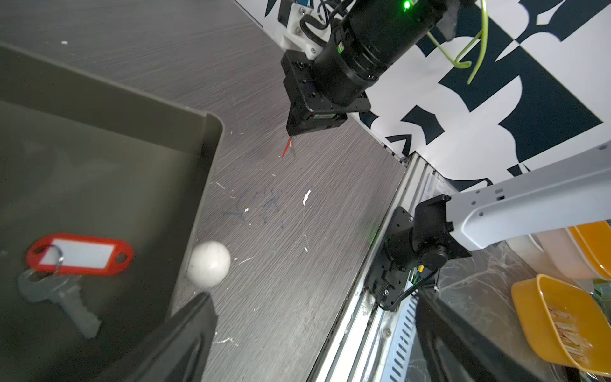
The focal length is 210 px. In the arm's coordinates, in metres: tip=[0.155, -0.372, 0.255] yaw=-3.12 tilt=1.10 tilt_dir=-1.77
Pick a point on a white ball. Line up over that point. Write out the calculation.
White ball: pixel (208, 263)
Going straight down, the gripper lands at: (237, 325)
Offset right in the picture ≈ -0.047 m
Offset up in the picture ≈ 0.026 m
Picture right, in the arm's axes = (cos(yaw), sin(yaw)) = (cos(-3.12), sin(-3.12)) = (-1.000, -0.022)
Picture up, in the arm's axes = (-sin(yaw), cos(yaw)) = (0.022, -1.000)
Move = offset right * picture right + offset up * picture up = -0.047 * (-1.000, -0.022) + 0.026 * (0.022, -1.000) = (0.048, -0.025) m
Goal = tip + move = (0.155, -0.372) + (0.048, -0.025) = (0.203, -0.397) m
Distance to move = sqrt(0.048^2 + (-0.025)^2) = 0.054 m
Lined up to begin with (within 0.02 m)? 0.054 >= 0.02, so no
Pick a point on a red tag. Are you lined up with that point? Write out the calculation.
Red tag: pixel (79, 254)
Going straight down, the gripper lands at: (237, 325)
Offset right in the picture ≈ -0.123 m
Offset up in the picture ≈ 0.030 m
Picture right, in the arm's axes = (cos(yaw), sin(yaw)) = (cos(-3.12), sin(-3.12)) = (-1.000, -0.022)
Picture up, in the arm's axes = (-sin(yaw), cos(yaw)) = (0.022, -1.000)
Move = offset right * picture right + offset up * picture up = -0.123 * (-1.000, -0.022) + 0.030 * (0.022, -1.000) = (0.124, -0.027) m
Goal = tip + move = (0.155, -0.372) + (0.124, -0.027) = (0.279, -0.399) m
Distance to move = sqrt(0.124^2 + (-0.027)^2) = 0.127 m
Lined up (within 0.02 m)? 0.127 >= 0.02, so no
